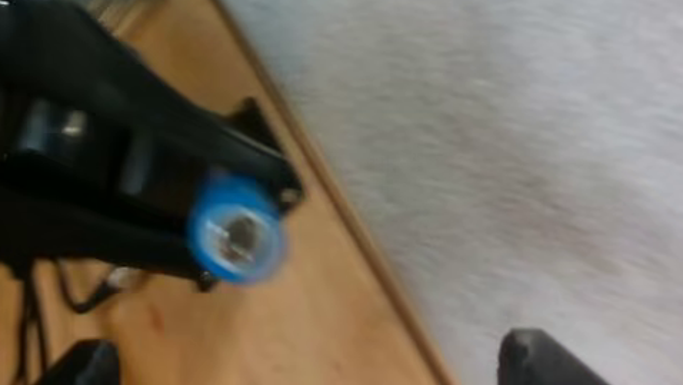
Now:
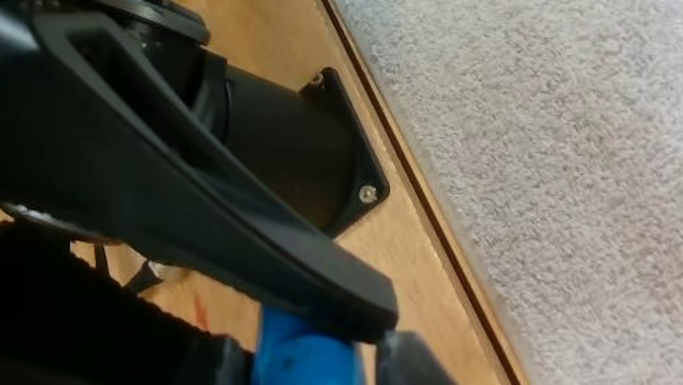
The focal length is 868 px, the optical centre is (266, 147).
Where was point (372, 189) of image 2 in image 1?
[291, 191]
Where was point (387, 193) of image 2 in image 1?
[303, 195]
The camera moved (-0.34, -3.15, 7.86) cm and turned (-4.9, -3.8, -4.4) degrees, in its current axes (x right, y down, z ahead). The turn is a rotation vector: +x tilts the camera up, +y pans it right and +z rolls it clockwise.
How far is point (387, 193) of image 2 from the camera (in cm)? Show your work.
Match in image 1: (303, 195)
Lens distortion: small
Corrected for the turn = (303, 195) rotated by (4.9, 3.8, 4.4) degrees = (360, 126)
Disparity in y = 126 - 193 = -67 px
Pixels from centre = 126 - 147 = -21 px
Depth = (focal length * move down - pixels from centre * move ahead) / disparity = (868 * (-3.15) - (-21) * 7.86) / (-67) = (-2734.2 - (-165.06)) / (-67) = -2569.14 / (-67) = 38.3 cm
